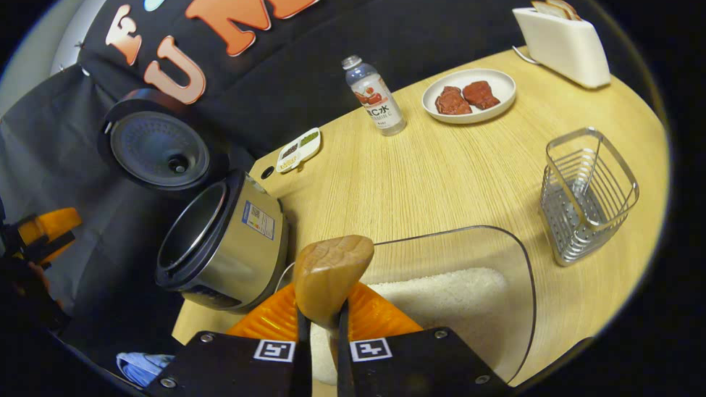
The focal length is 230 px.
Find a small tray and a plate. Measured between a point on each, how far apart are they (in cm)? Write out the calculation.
Small tray: at (298, 149), depth: about 67.0 cm
Plate: at (469, 80), depth: about 39.2 cm
Difference across the image: about 42.0 cm
Depth difference = 67.0 - 39.2 = 27.8 cm
Distance = sqrt(difference across the image^2 + depth difference^2) = sqrt(42.0^2 + 27.8^2) = 50.4 cm
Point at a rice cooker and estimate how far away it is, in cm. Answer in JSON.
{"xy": [228, 247], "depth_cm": 25.2}
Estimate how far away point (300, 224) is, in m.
0.422
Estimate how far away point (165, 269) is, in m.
0.257
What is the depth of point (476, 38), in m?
0.425
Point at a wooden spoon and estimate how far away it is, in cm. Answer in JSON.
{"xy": [327, 276], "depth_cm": 8.7}
